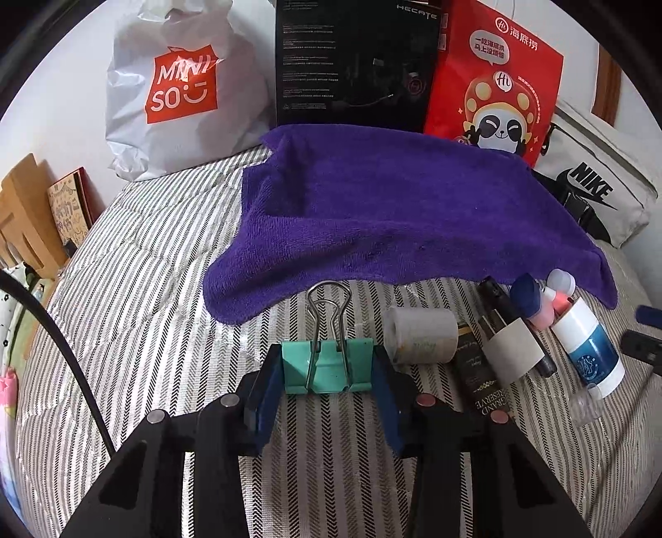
Tell me the distance between the green binder clip at [327, 366] and the surface at [354, 347]. In cm, please. Reply in plain English. Don't guess: give not visible if it isn't shown. Answer: 1.5 centimeters
Depth comparison between the Miniso bag and the surface at [466, 396]: which is farther? Reply in plain English. Don't guess: give not visible if it isn't shown. Answer: It's the Miniso bag.
Is there a white roll in this image? Answer: Yes.
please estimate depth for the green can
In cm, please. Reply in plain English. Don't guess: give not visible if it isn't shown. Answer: not visible
